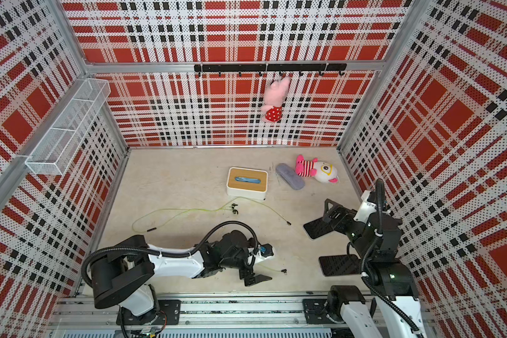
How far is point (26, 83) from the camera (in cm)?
66.2
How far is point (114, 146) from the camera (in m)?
1.18
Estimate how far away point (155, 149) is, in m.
1.27
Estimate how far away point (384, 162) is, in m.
0.95
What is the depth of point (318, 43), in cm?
86.4
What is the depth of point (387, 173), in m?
0.94
